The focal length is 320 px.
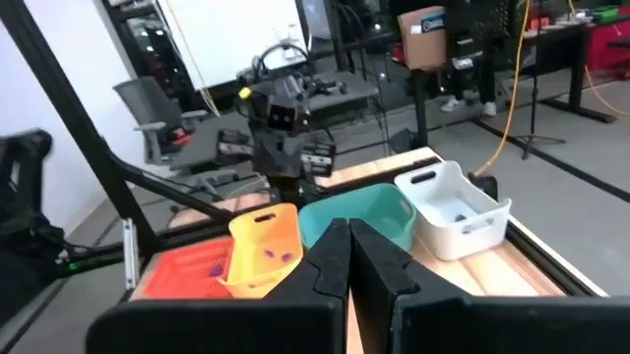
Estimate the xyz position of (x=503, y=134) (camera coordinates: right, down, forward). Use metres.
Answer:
(1.522, -0.357, 2.654)

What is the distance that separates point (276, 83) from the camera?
0.525 m

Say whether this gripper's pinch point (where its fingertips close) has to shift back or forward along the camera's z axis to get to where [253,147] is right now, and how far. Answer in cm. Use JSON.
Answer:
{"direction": "forward", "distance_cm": 37.1}

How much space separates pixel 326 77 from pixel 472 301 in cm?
137.6

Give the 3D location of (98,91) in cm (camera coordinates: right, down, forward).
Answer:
(-205.5, -78.6, 292.2)

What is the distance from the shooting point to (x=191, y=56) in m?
2.960

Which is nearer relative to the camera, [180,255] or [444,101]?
[180,255]

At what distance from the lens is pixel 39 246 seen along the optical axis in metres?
0.728

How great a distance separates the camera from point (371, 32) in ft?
11.156

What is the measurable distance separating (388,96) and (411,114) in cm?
34.2

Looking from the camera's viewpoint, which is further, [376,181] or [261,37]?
[261,37]

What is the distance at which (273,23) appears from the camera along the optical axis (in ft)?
9.588

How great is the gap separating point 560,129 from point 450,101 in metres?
1.204

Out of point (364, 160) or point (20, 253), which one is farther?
point (364, 160)

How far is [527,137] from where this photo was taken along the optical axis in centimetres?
248.8

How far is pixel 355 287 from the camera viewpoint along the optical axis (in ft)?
0.288

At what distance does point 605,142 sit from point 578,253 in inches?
49.17

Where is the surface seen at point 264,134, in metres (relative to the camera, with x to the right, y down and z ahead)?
(-0.085, -0.064, 0.479)

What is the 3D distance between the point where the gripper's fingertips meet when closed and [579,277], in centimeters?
49.9

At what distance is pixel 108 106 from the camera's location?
2991mm

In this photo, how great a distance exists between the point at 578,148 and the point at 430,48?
125.7cm

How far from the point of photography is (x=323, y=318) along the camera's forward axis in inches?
1.35

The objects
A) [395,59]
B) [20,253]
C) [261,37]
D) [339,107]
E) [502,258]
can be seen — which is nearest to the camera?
[502,258]

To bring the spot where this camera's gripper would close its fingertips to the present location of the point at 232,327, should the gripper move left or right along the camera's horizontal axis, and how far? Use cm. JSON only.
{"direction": "left", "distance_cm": 2.0}

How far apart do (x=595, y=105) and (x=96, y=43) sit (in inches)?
176.92

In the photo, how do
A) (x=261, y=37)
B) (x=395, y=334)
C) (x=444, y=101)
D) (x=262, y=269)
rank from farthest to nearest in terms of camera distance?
(x=444, y=101)
(x=261, y=37)
(x=262, y=269)
(x=395, y=334)

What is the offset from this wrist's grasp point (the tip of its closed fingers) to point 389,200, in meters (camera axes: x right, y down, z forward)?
(0.127, 0.028, 0.536)
